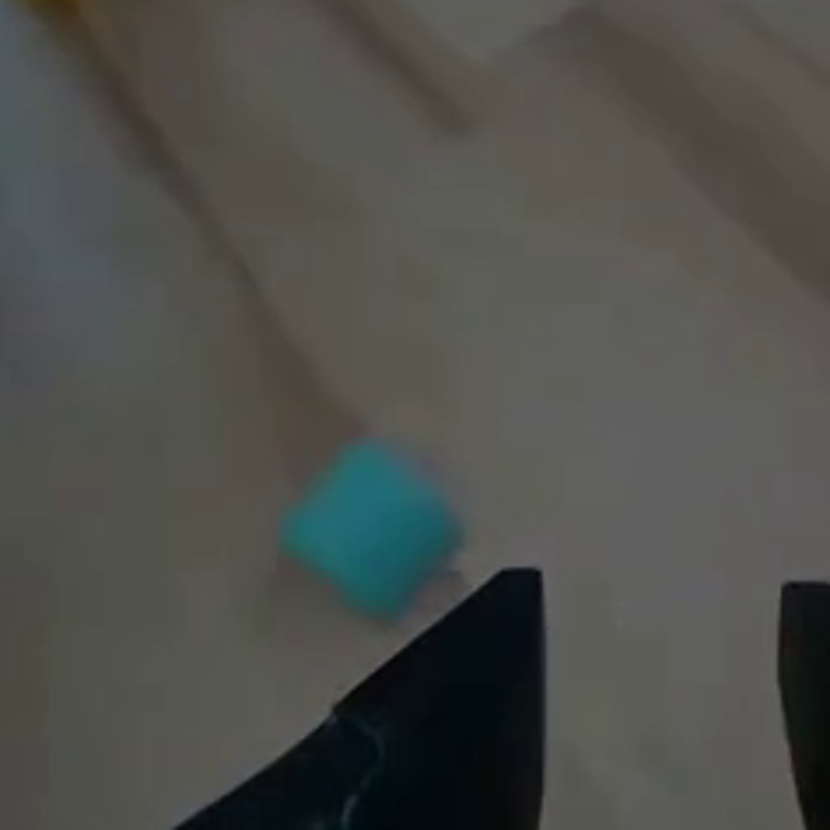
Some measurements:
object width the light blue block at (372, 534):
0.034 metres
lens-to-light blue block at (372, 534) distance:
0.257 metres
